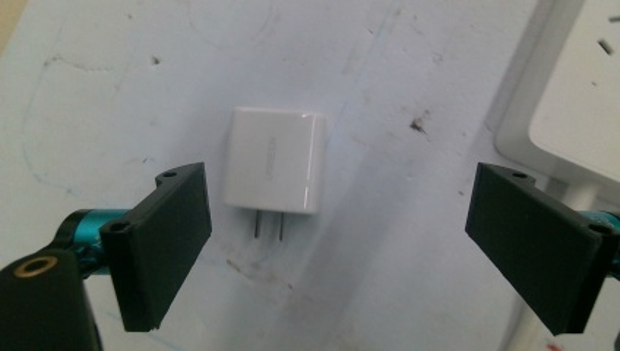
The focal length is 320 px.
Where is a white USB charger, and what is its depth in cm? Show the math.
Pixel: (277, 139)
Opposite edges: (225, 168), (318, 178)
Size in the image = sqrt((318 - 225)^2 + (178 - 168)^2) = 94 px
True size: about 4.4 cm
Depth = focal length * true size / size in the image = 320 * 4.4 / 94 = 15.0 cm
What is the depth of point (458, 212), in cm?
16.6
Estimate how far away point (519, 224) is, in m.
0.084
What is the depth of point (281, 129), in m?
0.150
